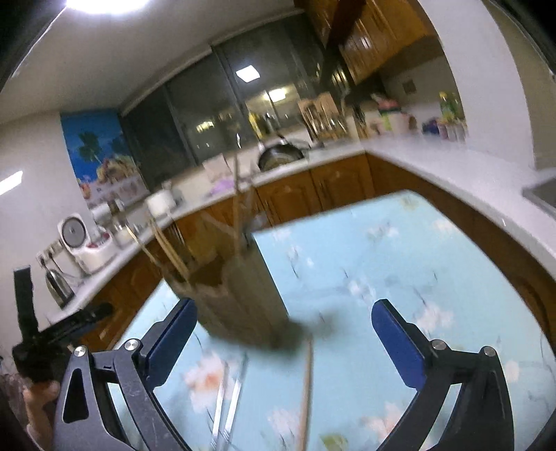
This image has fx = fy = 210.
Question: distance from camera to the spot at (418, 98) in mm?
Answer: About 999 mm from the camera.

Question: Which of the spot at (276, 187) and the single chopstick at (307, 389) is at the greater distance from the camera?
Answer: I'd go with the spot at (276, 187).

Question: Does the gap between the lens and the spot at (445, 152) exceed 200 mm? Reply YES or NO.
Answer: YES

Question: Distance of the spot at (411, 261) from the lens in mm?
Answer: It's roughly 304 mm from the lens.

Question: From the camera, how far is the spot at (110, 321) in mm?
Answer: Maybe 772 mm.

